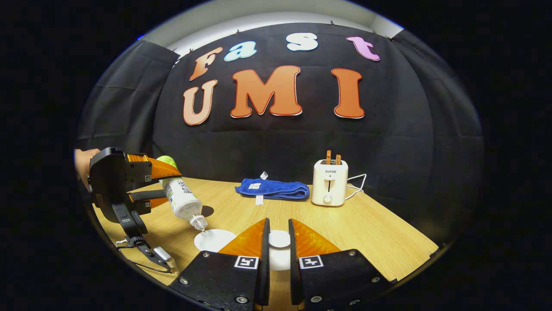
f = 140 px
Figure out the depth difference between the folded blue towel located at (274,190) and the closer cream toaster located at (330,183)
Answer in cm. A rough figure will do. Reply in plain English.
The folded blue towel located at (274,190) sits 14 centimeters further back.
If you measured from the camera, how much farther would point (200,87) be than the spot located at (279,239)? Answer in cm. A rough figure will do. Reply in plain English.
I'd say 54 centimeters.
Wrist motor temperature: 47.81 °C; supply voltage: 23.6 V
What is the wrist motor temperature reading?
The wrist motor temperature is 47.81 °C.
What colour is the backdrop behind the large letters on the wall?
The backdrop is black.
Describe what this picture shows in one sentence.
A fisheye view shows two grippers with orange fingers over a wooden table with a bottle, a folded blue cloth and a white toaster, in front of a dark backdrop with letters reading "Fast UMI".
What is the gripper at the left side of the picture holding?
A whitish bottle
Guess how far point (224,85) is from the lens. Answer in cm. A rough figure will do. Reply in plain English.
Approximately 61 centimeters.
